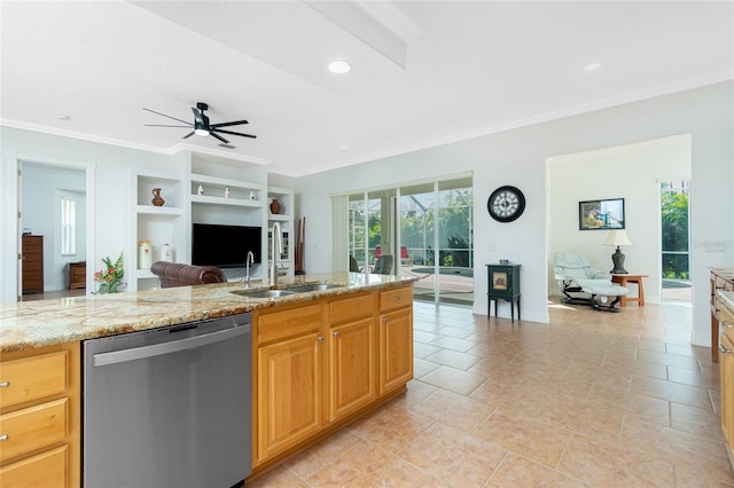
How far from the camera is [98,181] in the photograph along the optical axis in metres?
5.15

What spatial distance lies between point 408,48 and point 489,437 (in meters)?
3.01

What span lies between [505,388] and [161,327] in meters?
2.45

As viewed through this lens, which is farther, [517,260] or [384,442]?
[517,260]

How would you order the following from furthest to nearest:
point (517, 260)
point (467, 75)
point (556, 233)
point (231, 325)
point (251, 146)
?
point (556, 233), point (251, 146), point (517, 260), point (467, 75), point (231, 325)

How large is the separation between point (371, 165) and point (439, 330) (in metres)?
3.74

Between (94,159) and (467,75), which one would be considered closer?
(467,75)

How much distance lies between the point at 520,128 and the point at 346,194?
3.63m

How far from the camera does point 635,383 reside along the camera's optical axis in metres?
2.63

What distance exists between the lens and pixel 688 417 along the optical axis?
2105mm

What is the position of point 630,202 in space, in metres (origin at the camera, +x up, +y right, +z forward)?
(0.76, 4.80, 5.93)

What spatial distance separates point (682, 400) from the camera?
2328 mm

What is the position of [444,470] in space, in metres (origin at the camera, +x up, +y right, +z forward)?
(-1.15, 0.39, 1.66)

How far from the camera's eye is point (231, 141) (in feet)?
17.7

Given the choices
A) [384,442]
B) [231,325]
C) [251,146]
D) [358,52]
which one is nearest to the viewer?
[231,325]

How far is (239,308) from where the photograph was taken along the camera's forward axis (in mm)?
1479

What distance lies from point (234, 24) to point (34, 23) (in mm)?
1694

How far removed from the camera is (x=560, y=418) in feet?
6.96

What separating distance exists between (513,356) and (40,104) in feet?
20.1

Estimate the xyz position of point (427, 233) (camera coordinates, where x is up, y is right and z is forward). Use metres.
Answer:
(0.20, 1.12, 6.04)

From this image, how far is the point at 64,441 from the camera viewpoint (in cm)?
107

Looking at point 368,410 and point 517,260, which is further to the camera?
point 517,260

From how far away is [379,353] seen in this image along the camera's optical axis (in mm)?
2236
